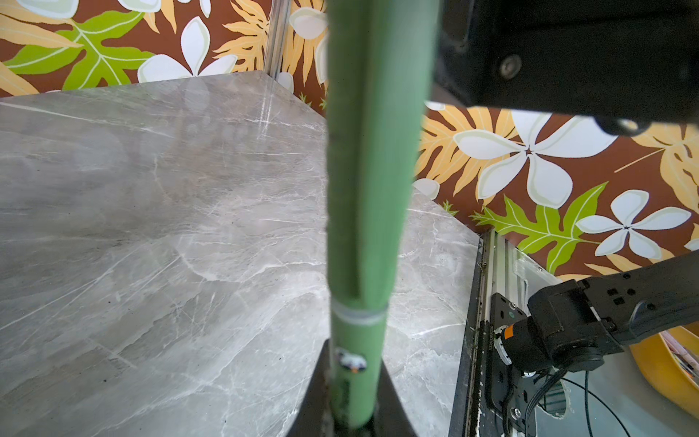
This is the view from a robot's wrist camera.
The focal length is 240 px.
Query: What distance separates pixel [70, 276] from the camera? Roughly is fine. Tell me briefly.
Result: 0.24m from the camera.
Query: Quick one: pixel [478, 299] or pixel [316, 50], which is farther out from the camera? Tell me briefly.
Result: Pixel [316, 50], I'd say.
Query: 0.15m: is pixel [82, 261] farther than that from the camera? Yes or no?
Result: Yes
Query: Depth reading at pixel [589, 212]? Roughly is fine. Tell me briefly.
Result: Looks like 0.51m.
Query: Quick one: depth of pixel [144, 414]? Roughly is fine. Tell me briefly.
Result: The camera is 0.21m from pixel [144, 414].
Query: How far into the scene is pixel [133, 364], counting from the camera? Roughly is fine. Tell me briefly.
Result: It's 0.22m away.
Query: Next, the distance between pixel [316, 50] and pixel [478, 299]. Roughly is fine. Tell me briefly.
Result: 0.66m
